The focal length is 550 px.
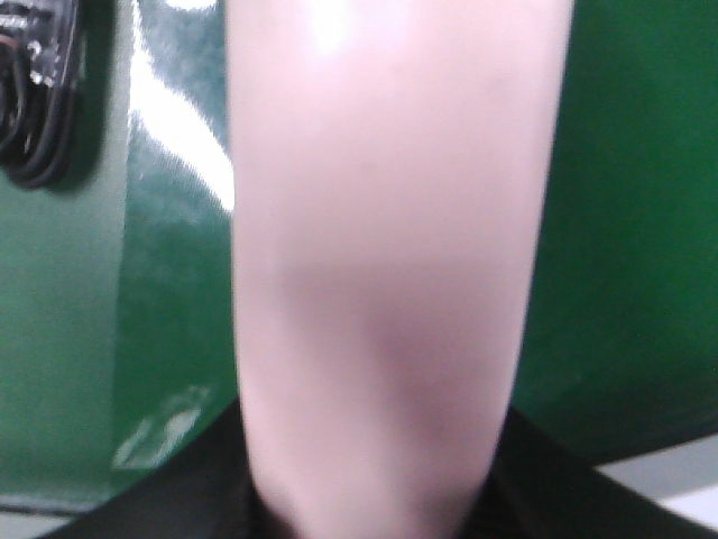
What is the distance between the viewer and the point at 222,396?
10.08 inches

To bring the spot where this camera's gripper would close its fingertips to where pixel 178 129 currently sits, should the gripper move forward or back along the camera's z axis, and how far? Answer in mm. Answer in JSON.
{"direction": "forward", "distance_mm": 121}

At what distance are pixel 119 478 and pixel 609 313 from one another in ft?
0.778

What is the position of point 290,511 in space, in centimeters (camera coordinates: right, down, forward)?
(-0.8, 2.9, 6.3)

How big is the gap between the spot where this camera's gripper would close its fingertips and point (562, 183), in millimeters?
164

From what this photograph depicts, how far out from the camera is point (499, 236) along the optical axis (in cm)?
6.8

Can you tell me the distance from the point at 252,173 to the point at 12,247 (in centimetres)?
22.8

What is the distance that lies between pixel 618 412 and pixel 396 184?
239 mm

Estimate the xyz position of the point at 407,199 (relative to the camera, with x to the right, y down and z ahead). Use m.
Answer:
(0.006, -0.006, 0.064)

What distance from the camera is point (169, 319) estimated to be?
9.90 inches

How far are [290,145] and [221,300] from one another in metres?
0.196

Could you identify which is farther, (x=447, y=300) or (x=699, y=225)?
(x=699, y=225)

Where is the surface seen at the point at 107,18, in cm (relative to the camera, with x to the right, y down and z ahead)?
(-10.6, -9.8, 23.5)

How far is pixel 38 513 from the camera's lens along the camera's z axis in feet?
0.830

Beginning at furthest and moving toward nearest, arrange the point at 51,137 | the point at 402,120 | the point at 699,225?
the point at 699,225 → the point at 51,137 → the point at 402,120

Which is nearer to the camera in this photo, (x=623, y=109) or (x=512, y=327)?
(x=512, y=327)

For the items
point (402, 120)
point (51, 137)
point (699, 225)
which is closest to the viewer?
point (402, 120)

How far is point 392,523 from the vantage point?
0.072 meters

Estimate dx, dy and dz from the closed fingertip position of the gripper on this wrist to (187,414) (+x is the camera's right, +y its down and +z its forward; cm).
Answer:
(-7.9, 4.5, 13.6)

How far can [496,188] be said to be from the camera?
6.6 cm

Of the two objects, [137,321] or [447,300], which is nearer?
[447,300]

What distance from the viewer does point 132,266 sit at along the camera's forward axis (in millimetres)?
249

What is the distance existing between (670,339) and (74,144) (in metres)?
0.275

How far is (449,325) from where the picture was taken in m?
0.069

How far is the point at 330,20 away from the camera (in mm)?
60

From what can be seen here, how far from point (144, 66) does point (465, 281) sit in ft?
0.712

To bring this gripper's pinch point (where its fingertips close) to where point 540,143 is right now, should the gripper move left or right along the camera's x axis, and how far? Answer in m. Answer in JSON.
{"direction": "right", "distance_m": 0.022}
